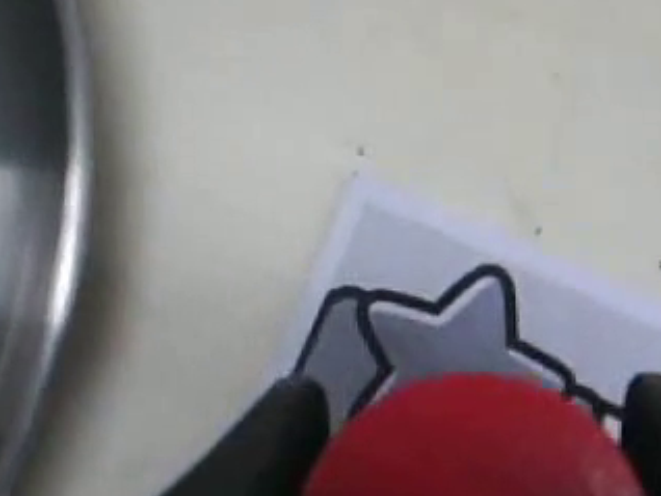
Please tell me the depth of pixel x=622, y=40 as seen from the camera. Reply in plain English. Answer: From the viewpoint of this photo, pixel x=622, y=40 is 18.4 centimeters away.
Along the viewing direction, how far away is pixel x=337, y=494? Reply in plain English. Answer: The camera sees pixel x=337, y=494 at a depth of 9.3 centimeters.
Quick sanity check: pixel x=36, y=152 more than 8 centimeters out from the camera? (yes/no) Answer: Yes
How far does pixel x=163, y=90 lie from the point of view of this shot? Reply in plain English. Answer: The distance from the camera to pixel x=163, y=90 is 19.4 centimeters.
